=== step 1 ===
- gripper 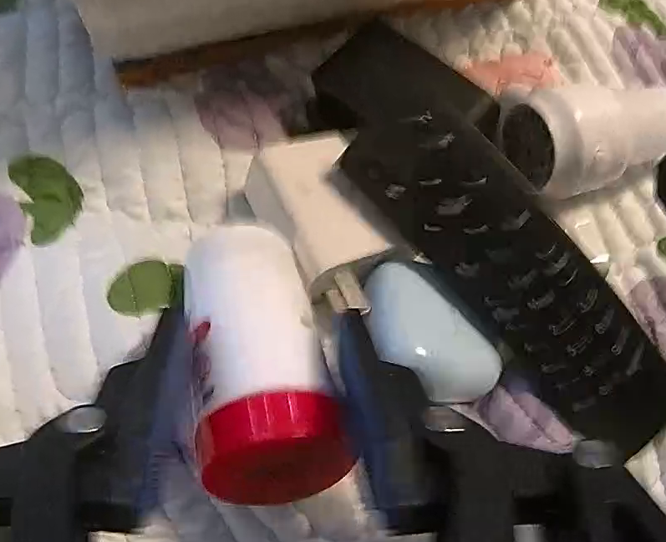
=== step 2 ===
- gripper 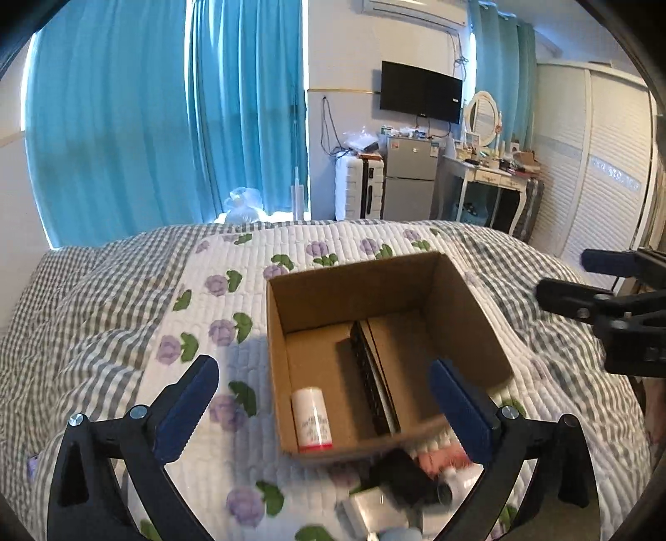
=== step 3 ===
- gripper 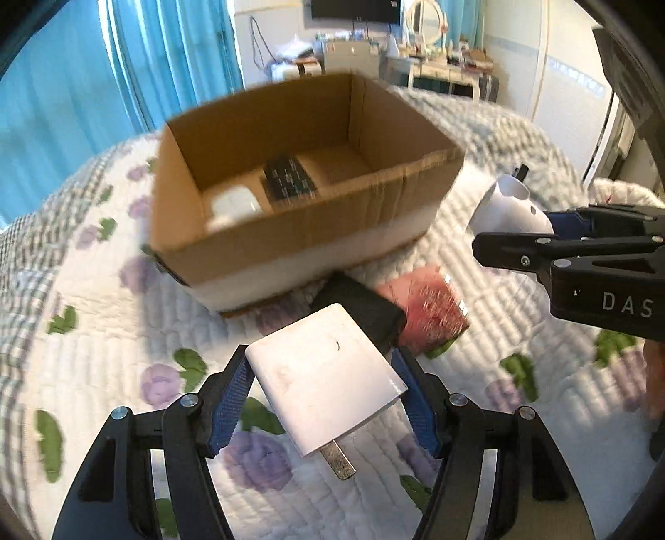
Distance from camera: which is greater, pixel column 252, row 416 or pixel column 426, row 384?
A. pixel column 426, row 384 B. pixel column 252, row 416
B. pixel column 252, row 416
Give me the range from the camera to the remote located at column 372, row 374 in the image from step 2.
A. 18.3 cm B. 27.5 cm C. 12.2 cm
B. 27.5 cm
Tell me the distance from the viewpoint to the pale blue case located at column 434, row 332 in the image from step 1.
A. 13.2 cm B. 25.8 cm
A. 13.2 cm
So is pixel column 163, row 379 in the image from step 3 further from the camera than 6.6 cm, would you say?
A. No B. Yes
B. Yes
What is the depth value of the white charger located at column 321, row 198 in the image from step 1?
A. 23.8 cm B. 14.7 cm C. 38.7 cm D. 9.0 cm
B. 14.7 cm
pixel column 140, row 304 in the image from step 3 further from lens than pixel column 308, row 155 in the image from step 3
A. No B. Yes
A. No
